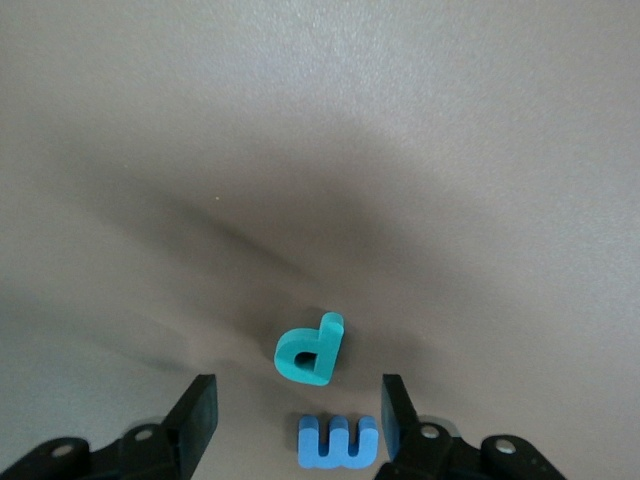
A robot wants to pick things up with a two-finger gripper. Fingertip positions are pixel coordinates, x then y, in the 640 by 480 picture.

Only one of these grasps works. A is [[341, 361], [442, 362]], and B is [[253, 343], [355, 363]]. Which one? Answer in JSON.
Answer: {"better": "B", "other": "misses"}

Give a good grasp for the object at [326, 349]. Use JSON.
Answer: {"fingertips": [[251, 334], [361, 354]]}

